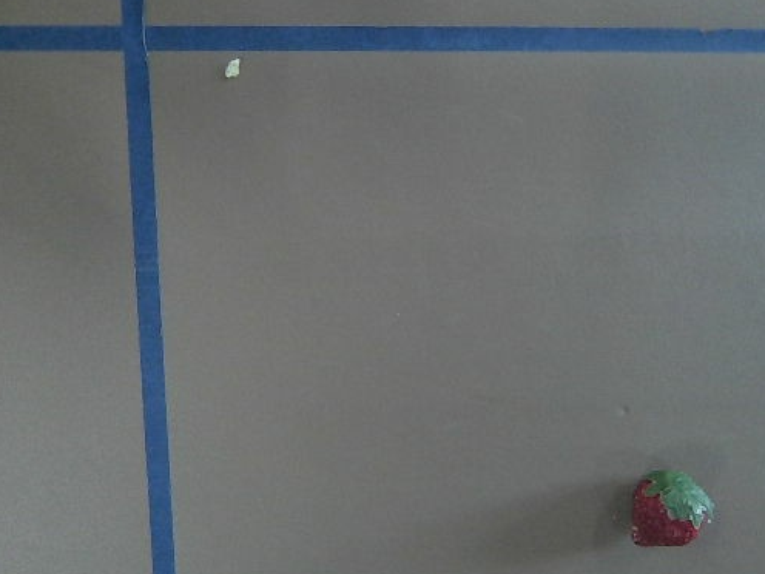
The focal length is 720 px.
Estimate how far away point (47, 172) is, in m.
0.29
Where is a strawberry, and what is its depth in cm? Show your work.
Position in the image: (673, 506)
Edges: (633, 508), (713, 508)
Size in the image = 713 - 633 = 80 px
Physical size ≈ 3.3 cm
Depth = focal length · physical size / size in the image = 720 · 3.3 / 80 = 29.7 cm
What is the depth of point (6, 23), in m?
0.28
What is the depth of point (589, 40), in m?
0.30
